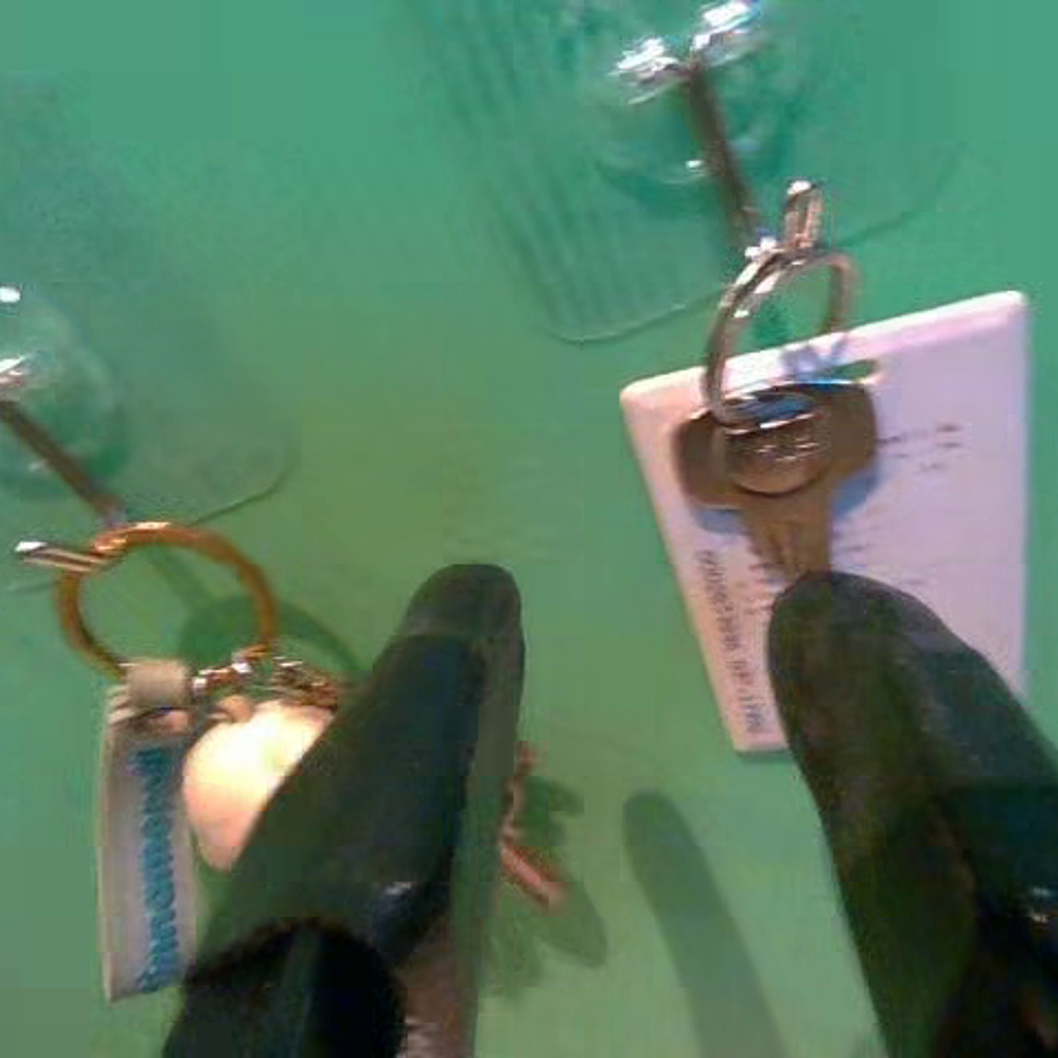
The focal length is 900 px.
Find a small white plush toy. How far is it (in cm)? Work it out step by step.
Position in the image: (239, 761)
Edge pixels: (195, 830), (281, 702)
Apparent size = √((281 - 195)² + (830 - 702)²) = 154 px
Real size ≈ 2.2 cm
Depth = focal length · real size / apparent size = 900 · 2.2 / 154 = 12.9 cm
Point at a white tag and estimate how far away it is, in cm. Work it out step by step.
Position in the image: (146, 843)
Edge pixels: (148, 662), (148, 990)
Apparent size = 990 - 662 = 328 px
Real size ≈ 4.9 cm
Depth = focal length · real size / apparent size = 900 · 4.9 / 328 = 13.4 cm
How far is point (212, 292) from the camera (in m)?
0.108
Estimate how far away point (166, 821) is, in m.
0.134
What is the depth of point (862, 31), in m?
0.094
